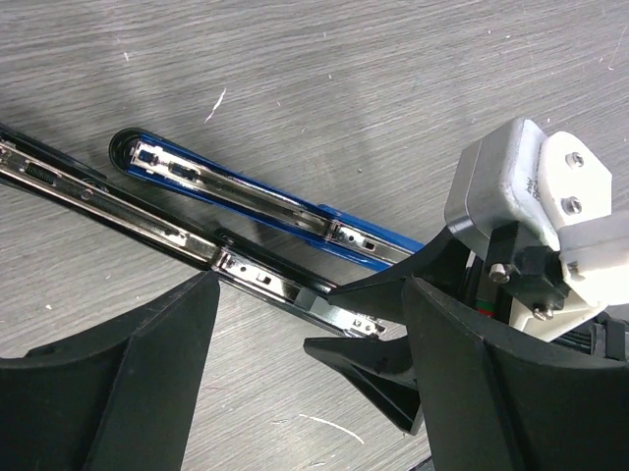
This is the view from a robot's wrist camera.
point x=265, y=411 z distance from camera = 11.9 in.
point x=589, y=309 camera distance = 4.4 in.
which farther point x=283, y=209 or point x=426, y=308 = Point x=283, y=209.
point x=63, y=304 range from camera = 9.1 in.
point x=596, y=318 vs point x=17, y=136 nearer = Point x=596, y=318.
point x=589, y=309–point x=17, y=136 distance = 10.4 in.
